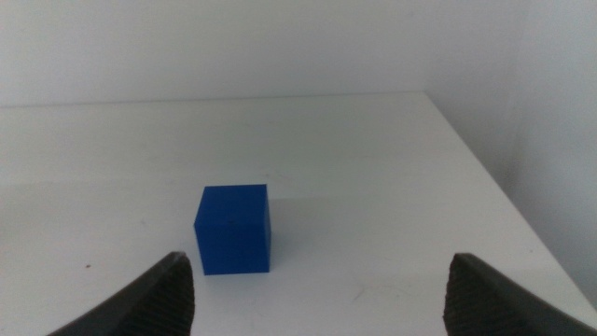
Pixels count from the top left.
**By how much should the gripper move forward to bring its tips level with the blue cube located at 233,230?**
6.5in

**In which direction and by how much should the end effector translate sideways to align with the blue cube located at 233,230?**
left by 2.0in

